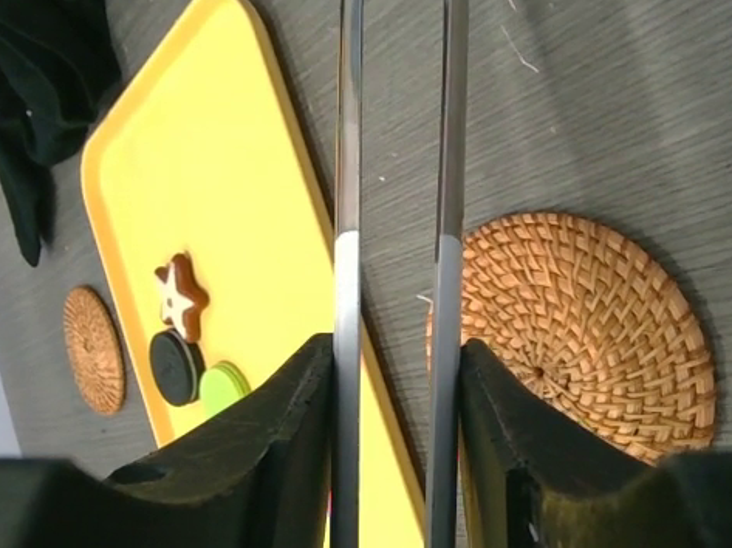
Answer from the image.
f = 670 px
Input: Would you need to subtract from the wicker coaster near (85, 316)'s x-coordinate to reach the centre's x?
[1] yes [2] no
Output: 2
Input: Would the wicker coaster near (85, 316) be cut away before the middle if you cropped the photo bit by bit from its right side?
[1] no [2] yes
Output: 1
